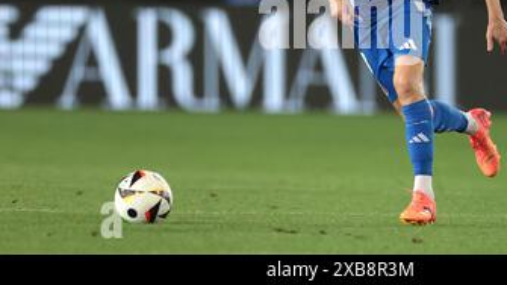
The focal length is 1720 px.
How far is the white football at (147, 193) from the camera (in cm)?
908.6
